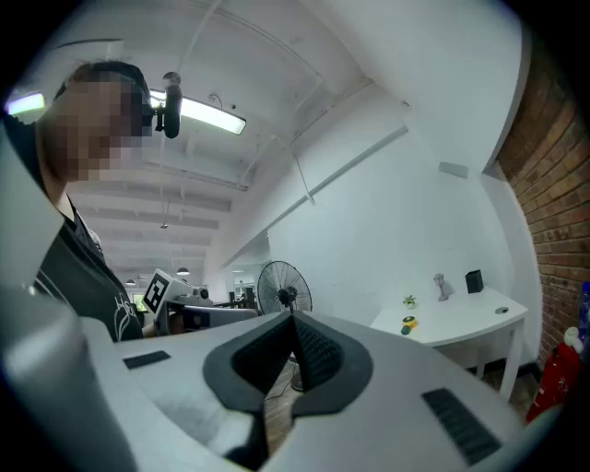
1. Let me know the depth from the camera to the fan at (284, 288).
I'd say 148.6 centimetres.
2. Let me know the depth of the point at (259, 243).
I'd say 275.9 centimetres.
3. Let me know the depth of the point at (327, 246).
I'd say 143.2 centimetres.
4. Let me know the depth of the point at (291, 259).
I'd say 182.2 centimetres.
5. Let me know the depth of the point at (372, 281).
I'd say 106.5 centimetres.
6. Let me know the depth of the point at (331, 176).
I'd say 140.9 centimetres.
